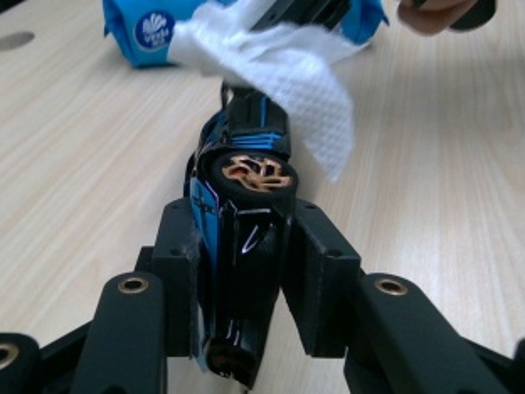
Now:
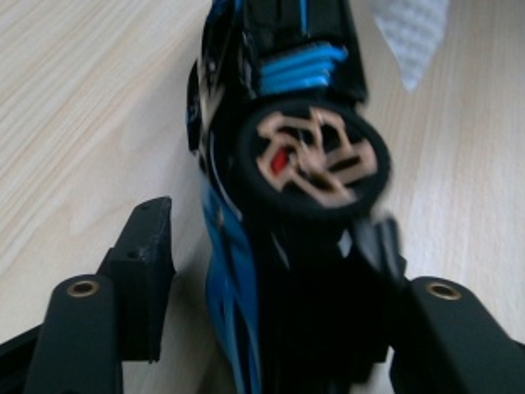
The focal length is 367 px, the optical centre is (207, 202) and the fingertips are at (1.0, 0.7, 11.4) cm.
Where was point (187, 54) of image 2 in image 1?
[185, 151]
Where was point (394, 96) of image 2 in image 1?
[324, 188]
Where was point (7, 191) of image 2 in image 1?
[52, 251]
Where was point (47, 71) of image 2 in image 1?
[81, 164]
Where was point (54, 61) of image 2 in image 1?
[86, 156]
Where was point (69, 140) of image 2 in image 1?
[97, 214]
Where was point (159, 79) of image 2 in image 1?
[163, 170]
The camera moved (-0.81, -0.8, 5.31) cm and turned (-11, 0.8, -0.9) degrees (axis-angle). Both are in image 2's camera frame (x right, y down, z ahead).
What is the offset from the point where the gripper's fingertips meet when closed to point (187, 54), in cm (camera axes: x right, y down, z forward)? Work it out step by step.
Match in image 1: (185, 151)
Lens distortion: small
Corrected for the turn = (185, 151) rotated by (11, -0.8, 0.9) degrees = (180, 76)
Shift in y = 76 - 54 = 22 px
Pixels from centre = 76 - 202 = -126 px
Depth = (focal length * move down - pixels from centre * move ahead) / shift = (367 * (-0.8) - (-126) * 5.31) / 22 = (-293.6 - (-669.06)) / 22 = 375.46 / 22 = 17.1 cm
Right of the camera = (x - centre x) * depth / focal length = (187 - 207) * 17.1 / 367 = -0.9 cm
Down from the camera = (y - centre y) * depth / focal length = (54 - 202) * 17.1 / 367 = -6.9 cm
Offset = (right, down, depth) - fingertips = (-0.9, -6.9, 17.1) - (1.0, 0.7, 11.4) = (-1.9, -7.6, 5.7) cm
Between the fingers? no
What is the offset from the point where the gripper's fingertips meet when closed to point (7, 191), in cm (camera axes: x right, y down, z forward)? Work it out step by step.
Match in image 1: (52, 251)
Lens distortion: small
Corrected for the turn = (52, 251) rotated by (11, -0.8, 0.9) degrees = (47, 178)
Shift in x = 47 - 7 = 40 px
Pixels from centre = 47 - 207 = -160 px
Depth = (focal length * move right - pixels from centre * move ahead) / shift = (367 * (-0.81) - (-160) * 5.31) / 40 = (-297.27 - (-849.6)) / 40 = 552.33 / 40 = 13.8 cm
Right of the camera = (x - centre x) * depth / focal length = (7 - 207) * 13.8 / 367 = -7.5 cm
Down from the camera = (y - centre y) * depth / focal length = (191 - 202) * 13.8 / 367 = -0.4 cm
Offset = (right, down, depth) - fingertips = (-7.5, -0.4, 13.8) - (1.0, 0.7, 11.4) = (-8.5, -1.1, 2.4) cm
Between the fingers? no
